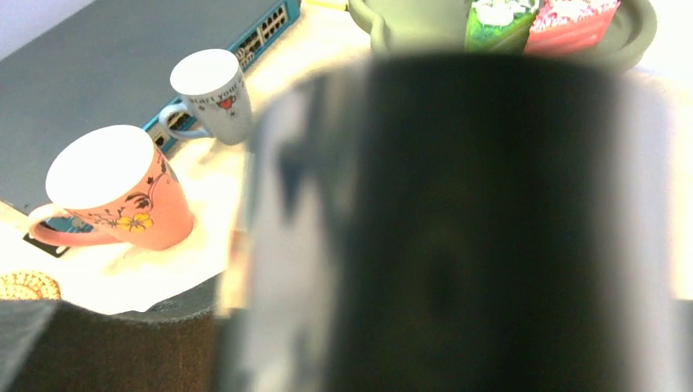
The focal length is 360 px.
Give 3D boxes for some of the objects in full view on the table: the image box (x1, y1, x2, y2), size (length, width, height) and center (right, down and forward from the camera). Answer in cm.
orange floral mug: [29, 125, 193, 250]; [10.6, 7.9, 10.2]; [-19.4, 1.5, 31.3] cm

